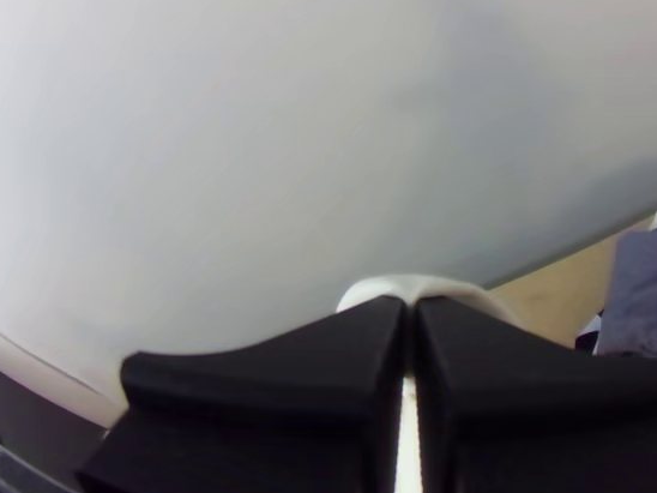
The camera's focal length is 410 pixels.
Input: between the point at column 468, row 250 and the point at column 203, row 156 which is further from camera
Output: That's the point at column 468, row 250.
Input: What's the as-the-crow-flies distance from the point at column 434, row 186 to the point at column 323, row 36 (centimetres)?
Output: Estimated: 21.5 cm.
Input: how far between the point at column 544, row 260 and the point at column 315, row 317
In centimetres, please.
Output: approx 36.6 cm
Input: How far is the point at column 315, row 317 beyond the point at column 323, row 36 as seen from the camera (centimetres)?
Output: 32.8 cm.
